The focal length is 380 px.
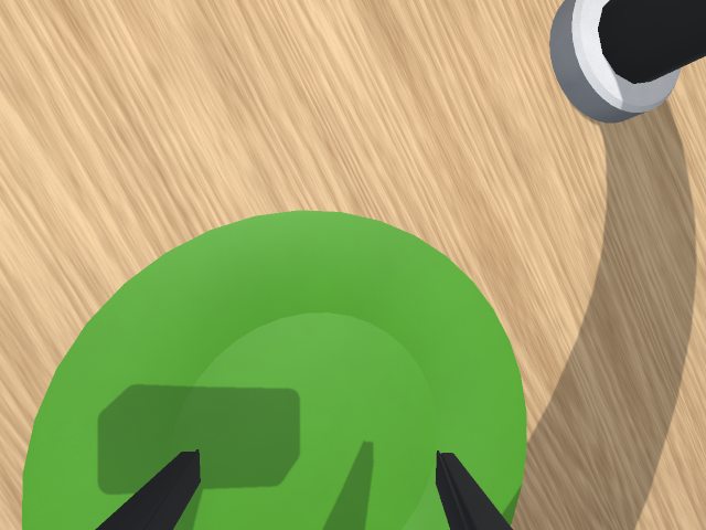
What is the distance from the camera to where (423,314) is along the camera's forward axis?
19.9 centimetres

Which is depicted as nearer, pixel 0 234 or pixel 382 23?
pixel 0 234

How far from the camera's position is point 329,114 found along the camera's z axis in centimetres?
19.7

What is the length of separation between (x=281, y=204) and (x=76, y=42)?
0.112 metres

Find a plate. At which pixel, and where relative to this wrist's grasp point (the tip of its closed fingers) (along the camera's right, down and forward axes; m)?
(284, 384), offset (-0.023, -0.005, 0.065)

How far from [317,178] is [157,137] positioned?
0.077 meters

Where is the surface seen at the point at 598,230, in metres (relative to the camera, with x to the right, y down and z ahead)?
(0.161, -0.023, 0.246)

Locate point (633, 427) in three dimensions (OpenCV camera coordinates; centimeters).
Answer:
(18.8, 10.9, 25.1)

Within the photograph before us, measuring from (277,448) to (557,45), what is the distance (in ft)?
0.927

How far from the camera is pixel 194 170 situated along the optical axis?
0.586 ft

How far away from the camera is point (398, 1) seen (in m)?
0.210

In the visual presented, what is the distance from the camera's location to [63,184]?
0.164 m

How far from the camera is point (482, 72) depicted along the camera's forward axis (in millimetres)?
224

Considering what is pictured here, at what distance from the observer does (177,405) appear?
0.558 feet

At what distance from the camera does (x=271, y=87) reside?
0.622 feet

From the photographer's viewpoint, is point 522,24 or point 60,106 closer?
point 60,106

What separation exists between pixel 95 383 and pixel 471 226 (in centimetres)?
20.0

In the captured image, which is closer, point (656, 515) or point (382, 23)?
point (382, 23)
